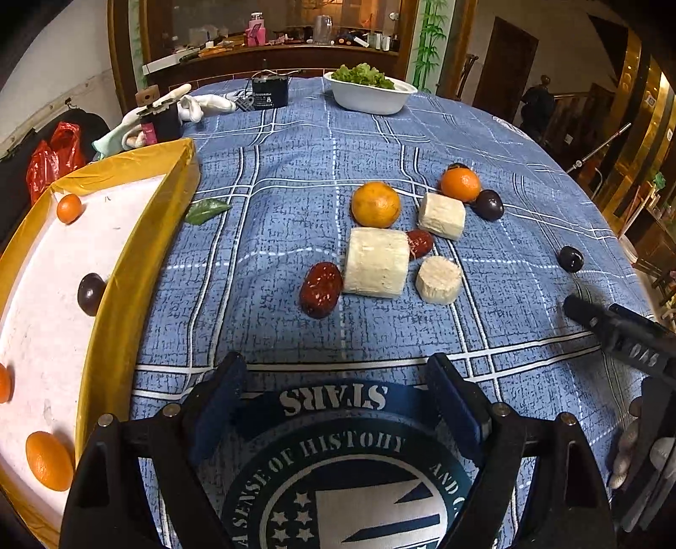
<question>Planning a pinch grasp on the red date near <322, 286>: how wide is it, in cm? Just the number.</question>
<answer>1.9</answer>
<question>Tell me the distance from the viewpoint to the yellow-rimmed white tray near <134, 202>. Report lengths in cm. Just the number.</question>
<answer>18.0</answer>
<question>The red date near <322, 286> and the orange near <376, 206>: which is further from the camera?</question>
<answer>orange</answer>
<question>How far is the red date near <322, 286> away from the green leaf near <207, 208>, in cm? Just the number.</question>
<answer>12.0</answer>
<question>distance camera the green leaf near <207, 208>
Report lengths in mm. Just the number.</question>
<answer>176</answer>
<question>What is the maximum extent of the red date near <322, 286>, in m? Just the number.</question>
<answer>0.031</answer>
